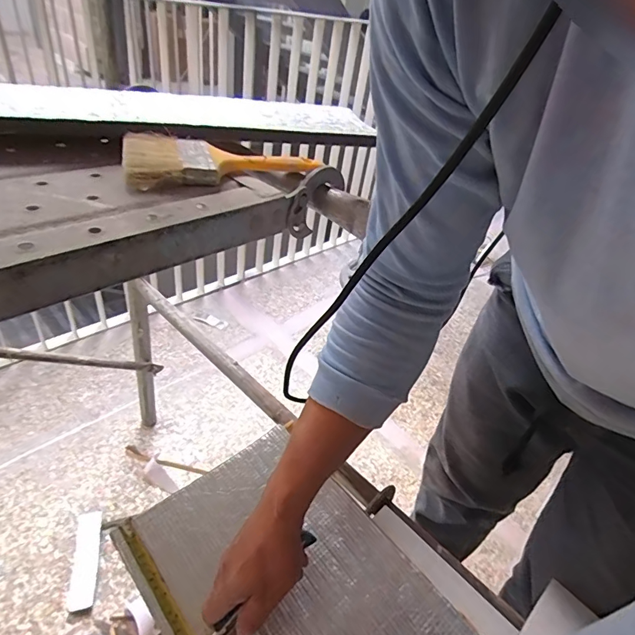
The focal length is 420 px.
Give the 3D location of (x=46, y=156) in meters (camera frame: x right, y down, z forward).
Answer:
(-0.285, -0.170, 0.446)

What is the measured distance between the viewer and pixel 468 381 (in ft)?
1.922

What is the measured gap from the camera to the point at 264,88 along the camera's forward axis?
1.513 m

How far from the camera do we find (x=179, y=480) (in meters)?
1.092

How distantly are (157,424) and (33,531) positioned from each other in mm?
360

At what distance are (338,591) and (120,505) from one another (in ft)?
2.492

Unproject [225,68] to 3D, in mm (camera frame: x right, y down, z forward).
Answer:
(-297, -804, 1365)

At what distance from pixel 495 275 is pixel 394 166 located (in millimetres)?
272

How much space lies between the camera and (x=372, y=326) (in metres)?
0.393

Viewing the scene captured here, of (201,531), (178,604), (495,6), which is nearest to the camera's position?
(495,6)

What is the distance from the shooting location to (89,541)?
3.131 ft

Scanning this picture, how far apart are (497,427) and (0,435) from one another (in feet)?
4.036

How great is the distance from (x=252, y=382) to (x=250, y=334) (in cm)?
83.2

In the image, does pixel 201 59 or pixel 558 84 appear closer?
pixel 558 84

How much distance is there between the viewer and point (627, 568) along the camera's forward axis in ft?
1.426

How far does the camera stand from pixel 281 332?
1.573 meters

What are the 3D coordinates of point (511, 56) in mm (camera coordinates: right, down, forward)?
(96, -129, 210)

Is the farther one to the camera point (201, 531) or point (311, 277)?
point (311, 277)

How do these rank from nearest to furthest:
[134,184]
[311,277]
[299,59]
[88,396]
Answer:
[134,184], [88,396], [299,59], [311,277]

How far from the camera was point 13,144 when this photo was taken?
1.422 feet

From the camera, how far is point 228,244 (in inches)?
16.99

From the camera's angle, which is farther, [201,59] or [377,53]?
[201,59]

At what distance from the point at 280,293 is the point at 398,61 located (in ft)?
5.153
